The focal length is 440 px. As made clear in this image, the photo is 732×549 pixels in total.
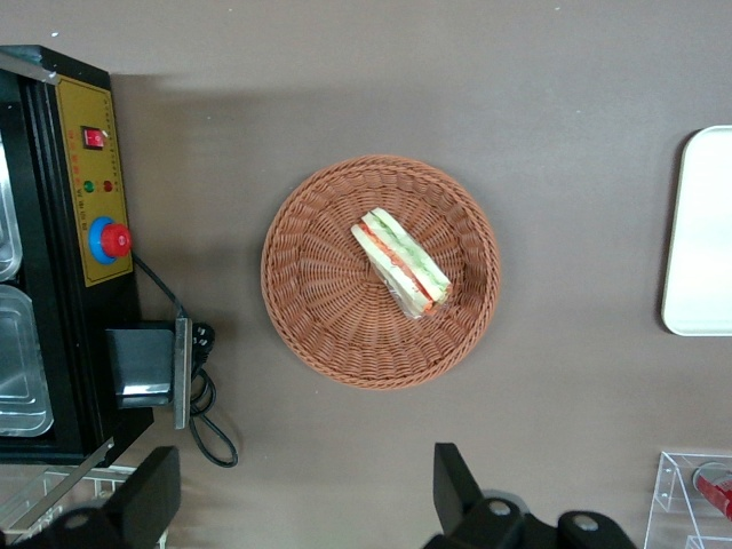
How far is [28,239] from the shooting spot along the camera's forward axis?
0.463 metres

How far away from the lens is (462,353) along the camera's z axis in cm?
55.8

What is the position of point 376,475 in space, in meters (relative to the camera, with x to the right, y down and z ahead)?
(0.012, 0.291, 0.660)

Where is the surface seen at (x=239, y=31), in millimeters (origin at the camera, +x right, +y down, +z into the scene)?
(-159, -306, 542)

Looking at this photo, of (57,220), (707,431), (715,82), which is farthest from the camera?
(707,431)

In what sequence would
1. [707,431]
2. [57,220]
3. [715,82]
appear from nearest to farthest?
[57,220] < [715,82] < [707,431]

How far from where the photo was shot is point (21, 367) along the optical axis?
52.0 centimetres

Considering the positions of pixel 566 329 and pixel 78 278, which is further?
pixel 566 329

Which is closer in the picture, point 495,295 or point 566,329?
point 495,295

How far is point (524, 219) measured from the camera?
571 millimetres

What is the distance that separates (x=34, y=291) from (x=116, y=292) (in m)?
0.096

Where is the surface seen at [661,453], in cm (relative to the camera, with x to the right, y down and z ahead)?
(41.6, 24.7, 62.7)

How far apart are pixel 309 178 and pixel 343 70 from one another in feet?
0.485

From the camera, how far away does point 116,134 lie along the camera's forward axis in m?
0.564

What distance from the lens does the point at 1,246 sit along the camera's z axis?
47.7 cm

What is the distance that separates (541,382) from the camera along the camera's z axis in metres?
0.615

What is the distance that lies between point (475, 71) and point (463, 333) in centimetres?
32.2

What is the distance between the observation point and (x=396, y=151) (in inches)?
22.10

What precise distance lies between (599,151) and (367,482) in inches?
21.96

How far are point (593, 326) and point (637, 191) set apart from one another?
182 millimetres

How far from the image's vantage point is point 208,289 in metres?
0.613

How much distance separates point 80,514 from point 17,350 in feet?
1.772

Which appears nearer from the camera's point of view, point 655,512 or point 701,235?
point 701,235
